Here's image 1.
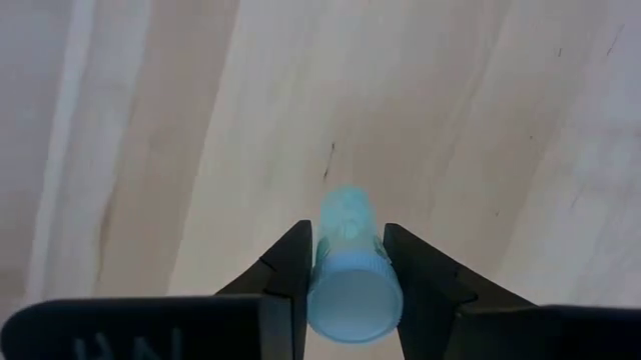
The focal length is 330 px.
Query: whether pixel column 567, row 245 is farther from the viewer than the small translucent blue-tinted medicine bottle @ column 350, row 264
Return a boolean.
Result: True
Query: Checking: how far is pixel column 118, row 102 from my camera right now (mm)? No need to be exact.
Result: 191
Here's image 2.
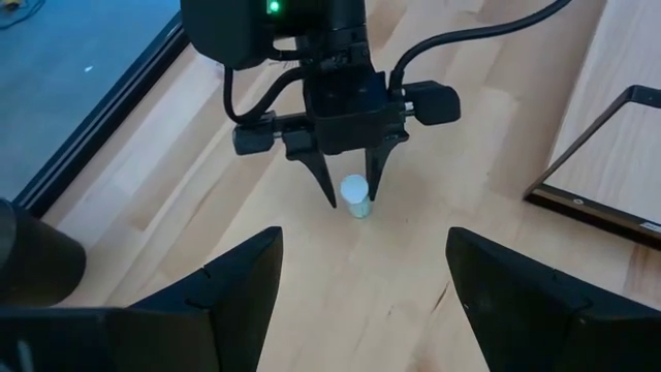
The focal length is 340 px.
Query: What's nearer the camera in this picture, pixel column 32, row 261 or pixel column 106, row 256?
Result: pixel column 32, row 261
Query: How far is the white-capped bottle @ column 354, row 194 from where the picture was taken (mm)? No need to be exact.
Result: 315
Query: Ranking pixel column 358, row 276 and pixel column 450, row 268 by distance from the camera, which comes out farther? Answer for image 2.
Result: pixel column 358, row 276
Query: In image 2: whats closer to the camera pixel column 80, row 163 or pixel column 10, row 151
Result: pixel column 80, row 163
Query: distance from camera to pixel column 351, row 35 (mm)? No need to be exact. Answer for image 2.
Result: 235
